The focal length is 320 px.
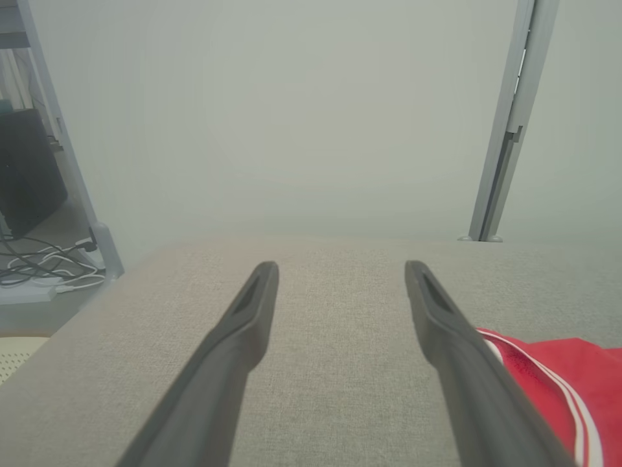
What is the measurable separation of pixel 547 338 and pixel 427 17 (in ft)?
1.934

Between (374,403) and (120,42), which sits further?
(120,42)

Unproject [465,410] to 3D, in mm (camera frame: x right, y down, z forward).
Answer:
(31, 35, 58)

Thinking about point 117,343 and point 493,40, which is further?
point 493,40

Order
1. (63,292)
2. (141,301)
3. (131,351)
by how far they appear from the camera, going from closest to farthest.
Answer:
(131,351) → (141,301) → (63,292)

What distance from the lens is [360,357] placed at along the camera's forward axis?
26.7 cm

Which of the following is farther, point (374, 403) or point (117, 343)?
point (117, 343)

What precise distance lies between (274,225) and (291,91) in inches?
12.09

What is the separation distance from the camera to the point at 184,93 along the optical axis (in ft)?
2.309

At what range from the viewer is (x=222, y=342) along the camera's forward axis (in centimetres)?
7.2

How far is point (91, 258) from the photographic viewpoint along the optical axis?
1.256 meters

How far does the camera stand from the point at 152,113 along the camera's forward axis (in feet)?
2.398

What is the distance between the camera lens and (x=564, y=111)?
60.0cm

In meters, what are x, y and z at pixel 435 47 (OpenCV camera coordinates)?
(0.239, -0.358, 0.594)

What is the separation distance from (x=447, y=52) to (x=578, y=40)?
25.1 centimetres

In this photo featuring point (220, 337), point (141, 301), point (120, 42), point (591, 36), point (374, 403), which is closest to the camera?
point (220, 337)

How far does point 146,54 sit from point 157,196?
30.6 centimetres

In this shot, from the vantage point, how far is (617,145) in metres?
0.603

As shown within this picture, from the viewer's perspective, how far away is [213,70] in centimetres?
67.4

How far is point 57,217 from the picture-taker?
5.251ft

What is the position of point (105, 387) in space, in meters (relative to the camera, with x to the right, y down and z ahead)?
(-0.168, 0.127, 0.269)

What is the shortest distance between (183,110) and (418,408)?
0.724 metres

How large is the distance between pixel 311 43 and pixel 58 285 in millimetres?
1107
